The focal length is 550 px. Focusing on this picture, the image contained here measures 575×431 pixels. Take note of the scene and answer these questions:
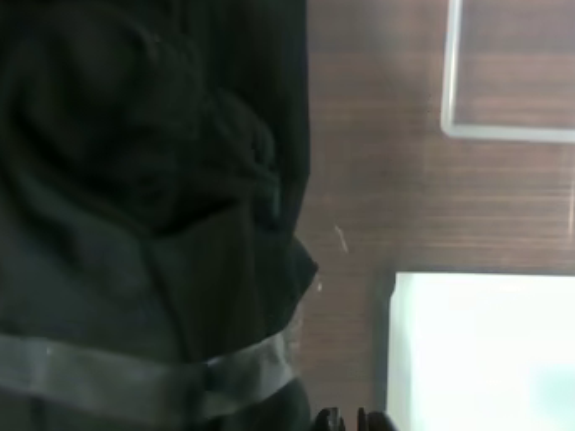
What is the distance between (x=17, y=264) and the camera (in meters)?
0.171

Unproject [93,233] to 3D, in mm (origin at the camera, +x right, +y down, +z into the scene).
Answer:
(-56, 6, 169)

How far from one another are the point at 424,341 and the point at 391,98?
0.074m

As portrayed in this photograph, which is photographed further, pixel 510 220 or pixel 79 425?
pixel 79 425

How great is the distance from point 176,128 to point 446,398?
0.116m

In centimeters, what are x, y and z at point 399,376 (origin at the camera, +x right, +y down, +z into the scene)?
(3.5, 5.1, 16.6)

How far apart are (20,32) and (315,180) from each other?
0.091 m

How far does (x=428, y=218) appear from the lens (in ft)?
0.522

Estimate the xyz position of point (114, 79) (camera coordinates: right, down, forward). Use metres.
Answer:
(-0.047, -0.037, 0.159)

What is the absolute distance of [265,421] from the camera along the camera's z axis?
171 millimetres

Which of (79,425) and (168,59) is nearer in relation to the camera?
(168,59)

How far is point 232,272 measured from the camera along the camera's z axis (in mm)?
165

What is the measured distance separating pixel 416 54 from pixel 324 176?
4.4 cm

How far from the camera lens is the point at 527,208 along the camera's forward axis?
0.507ft

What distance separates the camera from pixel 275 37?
0.156 meters

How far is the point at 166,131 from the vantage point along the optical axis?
161 millimetres

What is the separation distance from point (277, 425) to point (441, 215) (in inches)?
3.28

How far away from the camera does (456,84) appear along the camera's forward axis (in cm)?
15.3

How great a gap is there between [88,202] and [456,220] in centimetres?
10.9

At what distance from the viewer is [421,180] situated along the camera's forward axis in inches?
6.22

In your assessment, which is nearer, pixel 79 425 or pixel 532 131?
pixel 532 131
